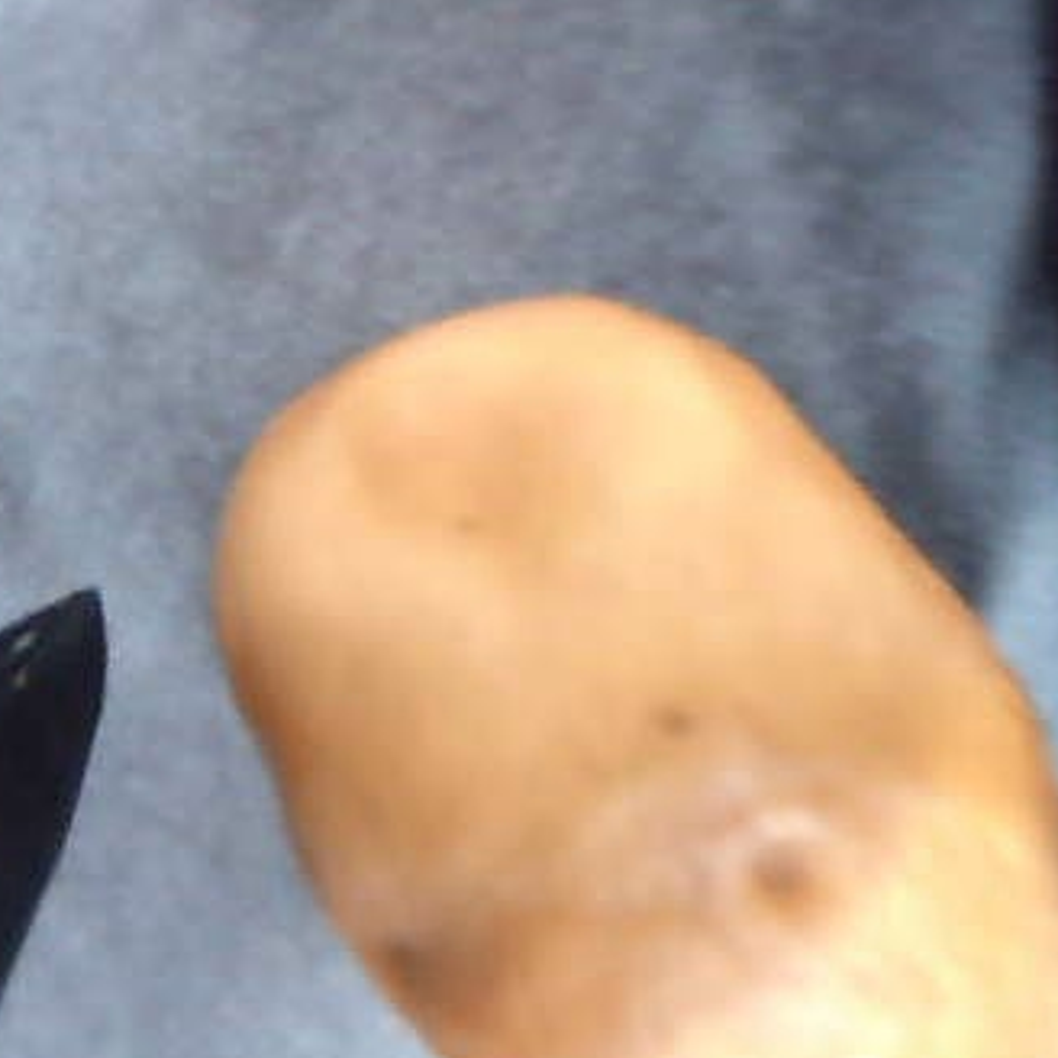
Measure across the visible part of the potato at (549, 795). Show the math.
True size: about 5.6 cm
Edges: (320, 894), (972, 613)
Size in the image = sqrt((972 - 320)^2 + (894 - 613)^2) = 710 px
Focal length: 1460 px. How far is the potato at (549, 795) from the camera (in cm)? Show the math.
Depth = focal length * true size / size in the image = 1460 * 5.6 / 710 = 11.5 cm
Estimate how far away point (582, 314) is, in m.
0.123
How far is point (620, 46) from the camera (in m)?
0.152
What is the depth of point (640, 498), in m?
0.110
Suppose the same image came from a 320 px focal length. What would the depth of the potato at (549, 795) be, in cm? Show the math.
Depth = focal length * true size / size in the image = 320 * 5.6 / 710 = 2.5 cm
